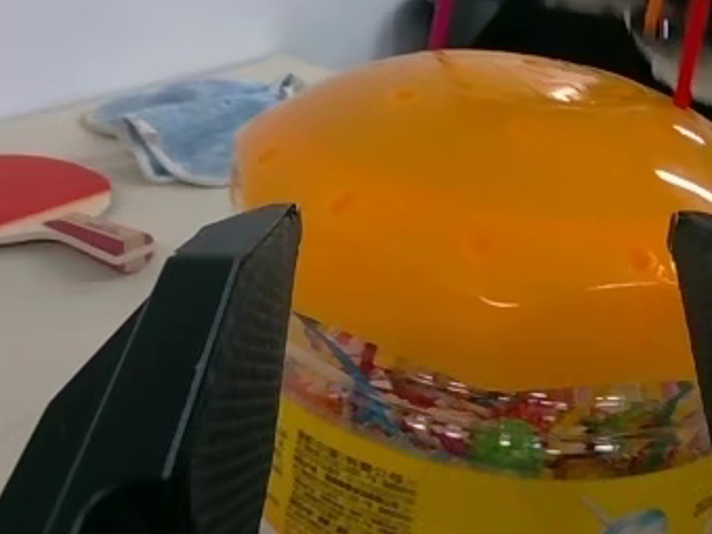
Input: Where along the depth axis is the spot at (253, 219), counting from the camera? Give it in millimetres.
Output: 102 millimetres from the camera.
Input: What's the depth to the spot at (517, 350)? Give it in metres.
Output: 0.146 metres or so.
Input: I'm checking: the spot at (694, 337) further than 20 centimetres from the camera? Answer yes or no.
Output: No
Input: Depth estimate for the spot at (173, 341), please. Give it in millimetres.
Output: I'd estimate 70 millimetres.
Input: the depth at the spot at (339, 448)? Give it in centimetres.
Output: 16.5 centimetres or so.
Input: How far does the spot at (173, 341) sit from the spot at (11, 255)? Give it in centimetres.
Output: That's roughly 49.2 centimetres.
